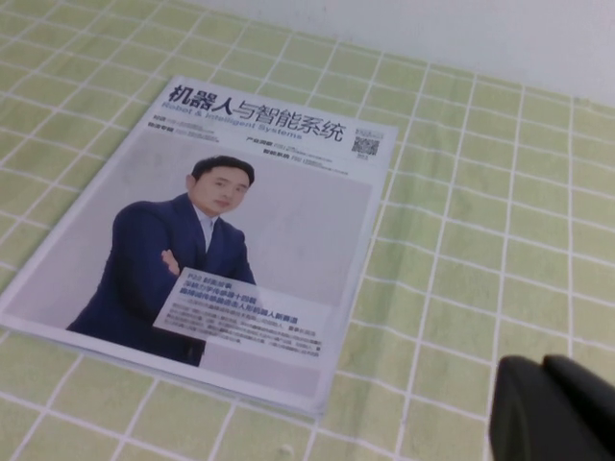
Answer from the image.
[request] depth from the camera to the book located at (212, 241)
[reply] Approx. 420 mm.
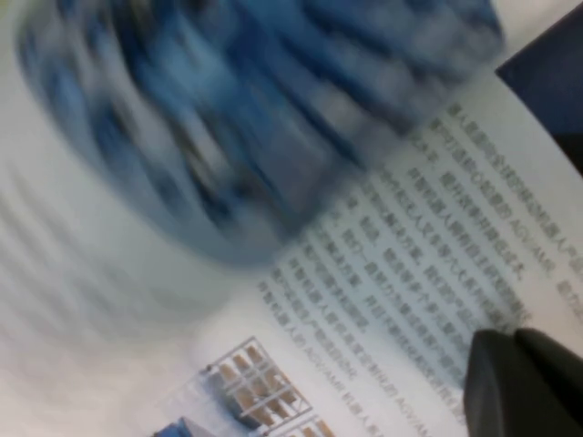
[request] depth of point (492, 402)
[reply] Approx. 99 mm.
